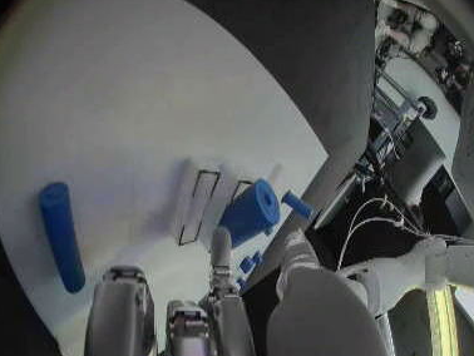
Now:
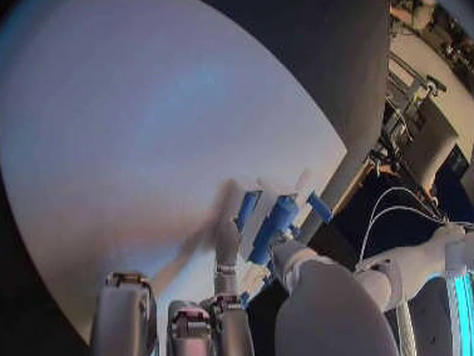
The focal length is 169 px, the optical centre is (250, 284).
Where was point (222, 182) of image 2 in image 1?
[179, 161]
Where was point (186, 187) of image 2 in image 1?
[138, 160]
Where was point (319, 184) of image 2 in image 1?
[298, 185]
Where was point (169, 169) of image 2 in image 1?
[121, 140]
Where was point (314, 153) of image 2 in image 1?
[287, 148]
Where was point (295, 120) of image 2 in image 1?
[262, 107]
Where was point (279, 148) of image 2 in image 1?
[244, 134]
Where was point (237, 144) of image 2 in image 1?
[194, 122]
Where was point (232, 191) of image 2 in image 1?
[190, 171]
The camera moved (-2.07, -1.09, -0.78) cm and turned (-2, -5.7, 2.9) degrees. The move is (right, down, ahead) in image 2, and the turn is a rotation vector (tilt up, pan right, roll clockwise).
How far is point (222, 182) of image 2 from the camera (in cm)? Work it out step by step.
In image 1: (179, 161)
Lens distortion: too large to triangulate
Estimated depth ≈ 10.0 cm
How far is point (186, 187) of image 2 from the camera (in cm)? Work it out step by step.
In image 1: (138, 160)
Lens distortion: too large to triangulate
Estimated depth ≈ 8.1 cm
